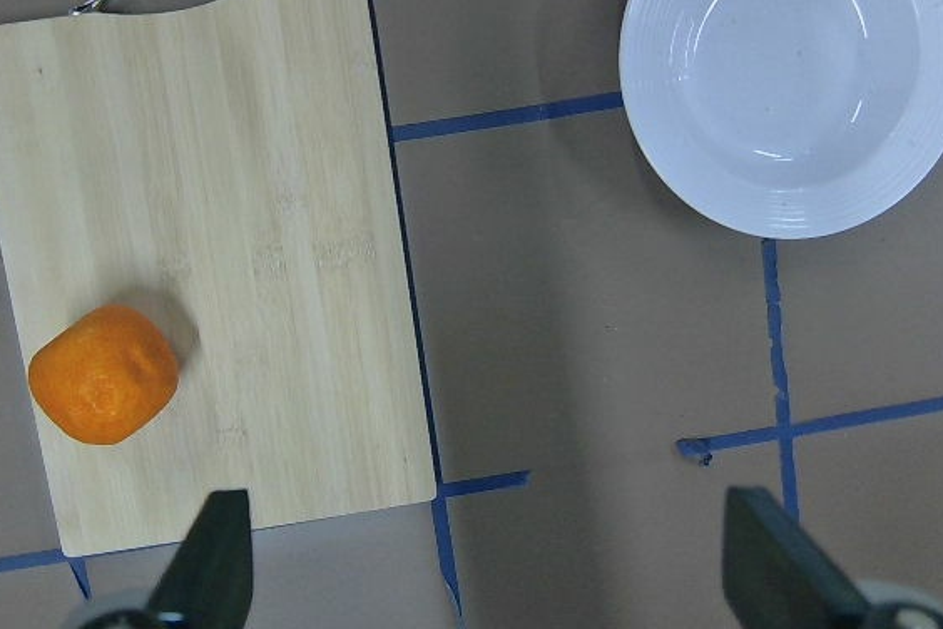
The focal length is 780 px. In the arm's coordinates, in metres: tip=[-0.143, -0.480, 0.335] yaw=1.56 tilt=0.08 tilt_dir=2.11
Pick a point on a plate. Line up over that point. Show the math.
Plate: pixel (786, 34)
Going straight down, the gripper lands at: (409, 284)
Offset right in the image ~ 0.243 m
Offset up in the image ~ 0.154 m
Image right, in the arm's axes = (cos(yaw), sin(yaw)) = (cos(1.56), sin(1.56)) = (0.011, 1.000)
Image up, in the arm's axes = (-sin(yaw), cos(yaw)) = (-1.000, 0.011)
Move = offset right * image right + offset up * image up = 0.243 * (0.011, 1.000) + 0.154 * (-1.000, 0.011) = (-0.151, 0.245) m
Target = tip + move = (-0.143, -0.480) + (-0.151, 0.245) = (-0.294, -0.235) m
Length of the move = sqrt((-0.151)**2 + 0.245**2) = 0.288 m
Lined up already (within 0.02 m)? 0.288 >= 0.02, so no
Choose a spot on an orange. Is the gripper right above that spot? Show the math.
Orange: pixel (102, 378)
Going straight down, the gripper lands at: (409, 284)
Offset right in the image ~ -0.168 m
Offset up in the image ~ -0.036 m
Image right, in the arm's axes = (cos(yaw), sin(yaw)) = (cos(1.56), sin(1.56)) = (0.011, 1.000)
Image up, in the arm's axes = (-sin(yaw), cos(yaw)) = (-1.000, 0.011)
Move = offset right * image right + offset up * image up = -0.168 * (0.011, 1.000) + (-0.036) * (-1.000, 0.011) = (0.034, -0.168) m
Target = tip + move = (-0.143, -0.480) + (0.034, -0.168) = (-0.109, -0.648) m
Length of the move = sqrt(0.034**2 + (-0.168)**2) = 0.171 m
Lined up (within 0.02 m)? 0.171 >= 0.02, so no
